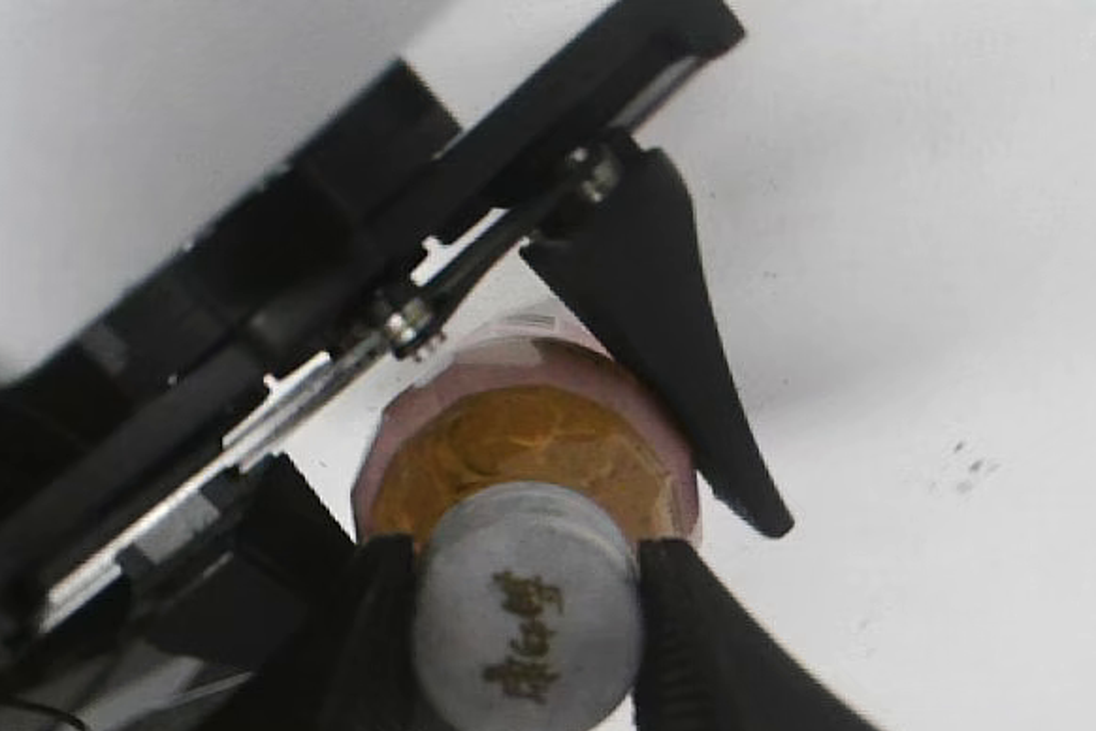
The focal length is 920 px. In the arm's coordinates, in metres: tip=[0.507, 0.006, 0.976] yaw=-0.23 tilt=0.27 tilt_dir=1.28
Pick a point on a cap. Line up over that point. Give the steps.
Cap: at (526, 639)
Spot straight below the gripper: (530, 611)
Gap right in the picture ≈ -0.001 m
Gap up in the picture ≈ 0.003 m
Picture right, in the arm's axes = (cos(yaw), sin(yaw)) = (cos(-0.23), sin(-0.23)) = (0.974, -0.228)
Picture up, in the arm's axes = (-sin(yaw), cos(yaw)) = (0.228, 0.974)
Move = gap right × picture right + gap up × picture up = -0.001 × (0.974, -0.228) + 0.003 × (0.228, 0.974) = (0.000, 0.003) m
Goal = tip + move = (0.507, 0.006) + (0.000, 0.003) = (0.507, 0.009) m
Length of the move = √(0.000² + 0.003²) = 0.003 m
Lined up before moving (within 0.02 m)? 0.003 < 0.02, so yes
